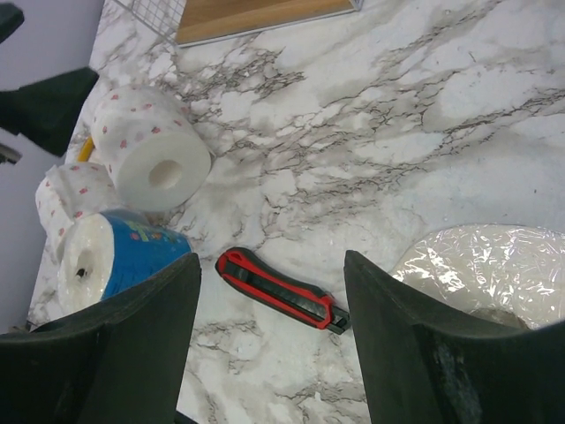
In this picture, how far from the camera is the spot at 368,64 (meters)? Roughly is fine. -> 0.33 m
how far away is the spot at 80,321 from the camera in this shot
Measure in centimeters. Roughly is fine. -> 8 cm
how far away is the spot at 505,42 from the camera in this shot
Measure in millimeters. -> 264 mm
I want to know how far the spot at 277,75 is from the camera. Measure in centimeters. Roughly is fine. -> 39 cm
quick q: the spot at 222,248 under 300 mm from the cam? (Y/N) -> N
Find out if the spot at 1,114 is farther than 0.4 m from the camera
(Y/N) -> N
